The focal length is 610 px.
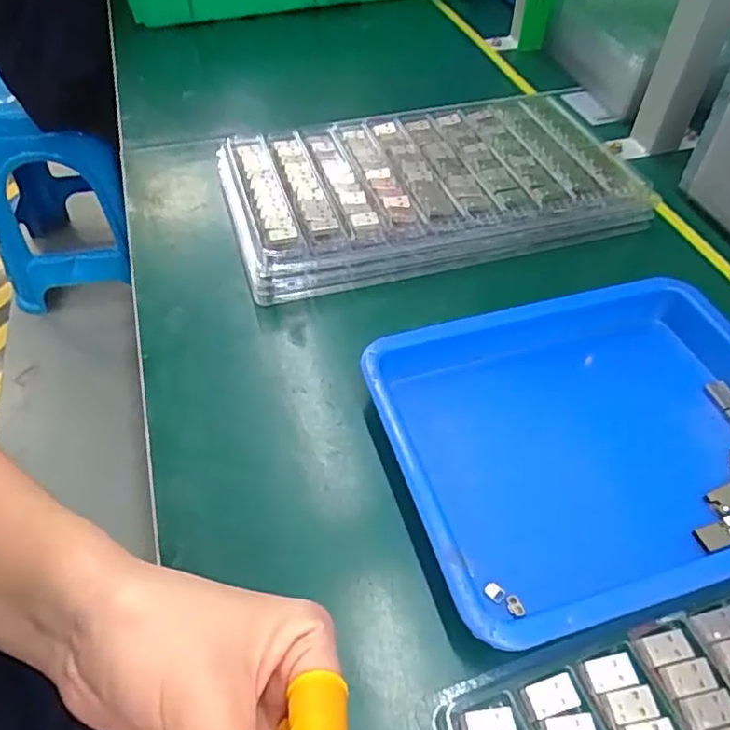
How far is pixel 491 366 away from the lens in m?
0.36

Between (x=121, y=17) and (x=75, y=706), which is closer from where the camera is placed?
(x=75, y=706)

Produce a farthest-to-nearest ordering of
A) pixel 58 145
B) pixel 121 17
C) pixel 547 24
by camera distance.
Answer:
1. pixel 58 145
2. pixel 121 17
3. pixel 547 24

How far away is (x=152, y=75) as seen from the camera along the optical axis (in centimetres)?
82.7

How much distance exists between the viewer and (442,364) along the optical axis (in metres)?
0.35

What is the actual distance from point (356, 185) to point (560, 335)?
181 mm

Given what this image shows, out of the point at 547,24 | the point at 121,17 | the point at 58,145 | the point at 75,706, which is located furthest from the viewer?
the point at 58,145

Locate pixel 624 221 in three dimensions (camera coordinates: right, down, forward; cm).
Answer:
(19.0, -10.5, 44.2)

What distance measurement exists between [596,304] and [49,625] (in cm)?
32.0

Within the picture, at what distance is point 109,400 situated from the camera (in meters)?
1.25

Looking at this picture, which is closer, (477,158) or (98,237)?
(477,158)

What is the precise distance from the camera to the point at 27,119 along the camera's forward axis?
3.968 ft

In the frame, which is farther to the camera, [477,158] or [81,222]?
[81,222]

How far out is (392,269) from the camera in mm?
409

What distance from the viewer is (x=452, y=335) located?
0.35m

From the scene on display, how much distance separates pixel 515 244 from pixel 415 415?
0.16 m

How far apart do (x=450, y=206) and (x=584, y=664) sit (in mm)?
295

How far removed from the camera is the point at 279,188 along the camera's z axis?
432mm

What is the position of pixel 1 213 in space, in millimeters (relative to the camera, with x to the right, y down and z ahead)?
(-803, -334, 1336)

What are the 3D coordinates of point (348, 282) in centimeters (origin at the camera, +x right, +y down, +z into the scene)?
(-1.1, -5.6, 40.4)

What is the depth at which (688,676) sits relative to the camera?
246 millimetres

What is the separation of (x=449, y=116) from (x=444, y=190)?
10.8 centimetres

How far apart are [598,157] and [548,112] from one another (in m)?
0.07
